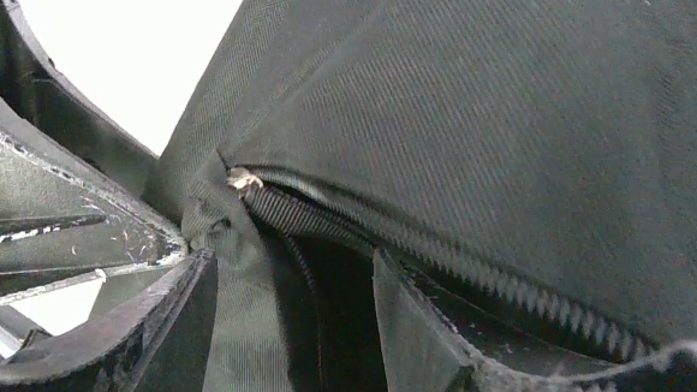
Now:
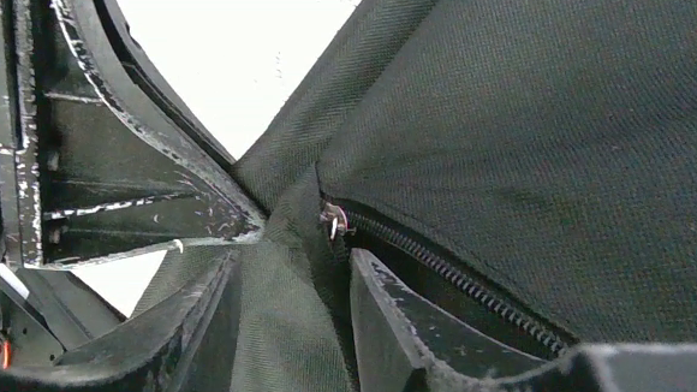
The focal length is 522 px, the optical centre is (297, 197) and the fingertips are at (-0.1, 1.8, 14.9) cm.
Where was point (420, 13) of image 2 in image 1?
out of view
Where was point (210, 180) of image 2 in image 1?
[114, 200]
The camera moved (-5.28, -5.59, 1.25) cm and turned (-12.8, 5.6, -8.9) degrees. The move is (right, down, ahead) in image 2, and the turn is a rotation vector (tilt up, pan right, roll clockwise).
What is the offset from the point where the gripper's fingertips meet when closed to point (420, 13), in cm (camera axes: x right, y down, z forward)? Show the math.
Match in image 1: out of view, so can't triangulate
Estimated depth ≈ 16.7 cm
Right of the camera = (x - centre x) · depth / focal length = (420 - 297) · 16.7 / 522 = 3.9 cm
Down from the camera = (y - centre y) · depth / focal length = (13 - 197) · 16.7 / 522 = -5.9 cm
From the fingertips = (right, down, depth) - fingertips = (3.9, -5.9, 16.7) - (-0.1, 1.8, 14.9) = (4.0, -7.7, 1.8) cm
Between the fingers? no
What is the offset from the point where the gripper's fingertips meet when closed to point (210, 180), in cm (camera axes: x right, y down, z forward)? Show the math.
Match in image 1: (114, 200)
Lens distortion: small
Without the rotation = (114, 200) rotated by (12.8, -5.6, 8.9) degrees = (59, 45)
Shift in x = 59 - 210 = -151 px
Pixels from centre = 59 - 297 = -238 px
Depth = (focal length · move right - pixels from centre · move ahead) / shift = (522 · (-5.28) - (-238) · 1.25) / (-151) = (-2756.16 - (-297.5)) / (-151) = -2458.66 / (-151) = 16.3 cm
Right of the camera = (x - centre x) · depth / focal length = (210 - 297) · 16.3 / 522 = -2.7 cm
Down from the camera = (y - centre y) · depth / focal length = (180 - 197) · 16.3 / 522 = -0.5 cm
From the fingertips = (right, down, depth) - fingertips = (-2.7, -0.5, 16.3) - (-0.1, 1.8, 14.9) = (-2.6, -2.3, 1.4) cm
Between the fingers? no
